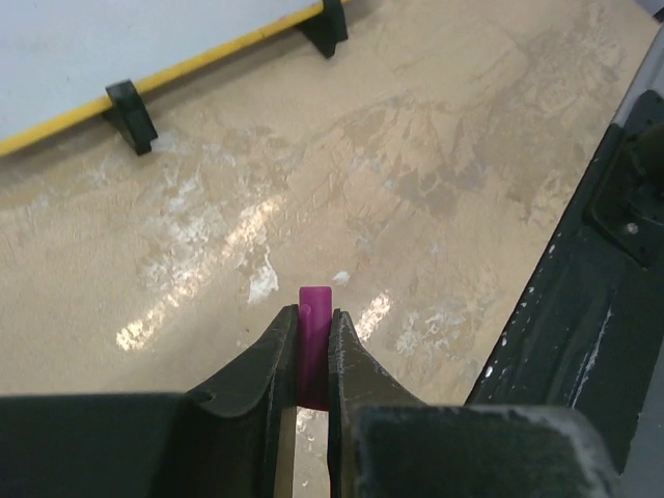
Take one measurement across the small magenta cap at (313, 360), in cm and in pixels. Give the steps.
True span ≈ 3.8 cm
Edges: (313, 409), (315, 286)
Span in pixels = √((315 - 313)² + (409 - 286)²) = 123 px
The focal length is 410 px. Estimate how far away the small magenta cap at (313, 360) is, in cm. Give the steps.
Depth = focal length × true span / span in pixels = 410 × 3.8 / 123 = 12.7 cm
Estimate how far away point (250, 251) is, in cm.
23.2
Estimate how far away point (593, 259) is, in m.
0.314
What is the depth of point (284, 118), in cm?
26.7
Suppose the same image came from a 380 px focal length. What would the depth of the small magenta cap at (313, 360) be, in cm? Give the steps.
Depth = focal length × true span / span in pixels = 380 × 3.8 / 123 = 11.7 cm
